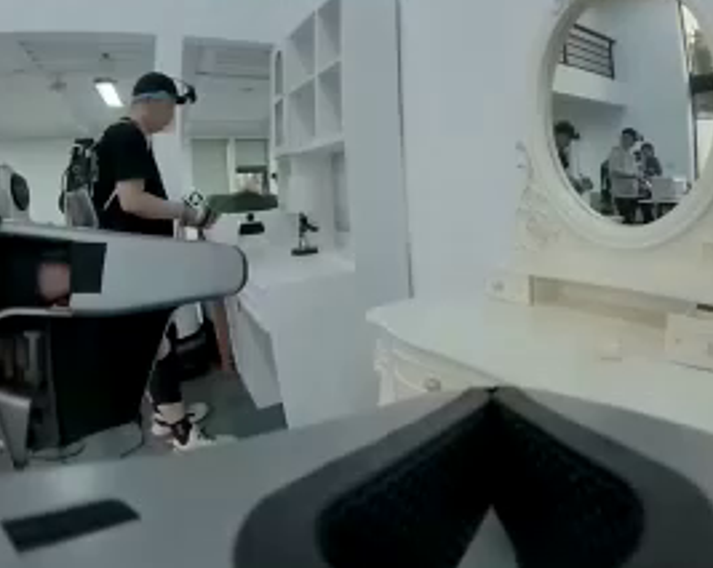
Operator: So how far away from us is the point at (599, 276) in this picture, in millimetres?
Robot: 734 mm
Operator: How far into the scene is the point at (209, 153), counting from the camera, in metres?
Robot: 3.643 m
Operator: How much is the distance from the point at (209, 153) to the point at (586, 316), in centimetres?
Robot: 361.2 cm
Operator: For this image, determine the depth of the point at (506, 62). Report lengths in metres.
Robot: 0.962 m
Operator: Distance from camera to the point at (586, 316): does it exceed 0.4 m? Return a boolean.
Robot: true
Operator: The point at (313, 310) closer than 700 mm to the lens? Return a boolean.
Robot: false
